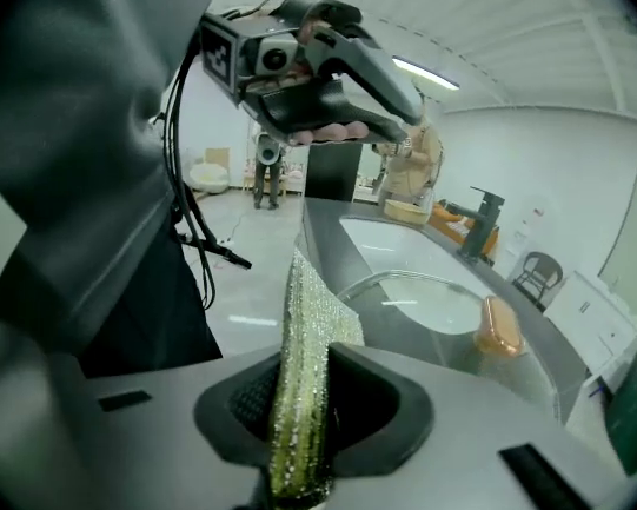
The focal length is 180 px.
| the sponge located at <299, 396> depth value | 0.06 m |
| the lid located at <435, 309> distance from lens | 0.22 m |
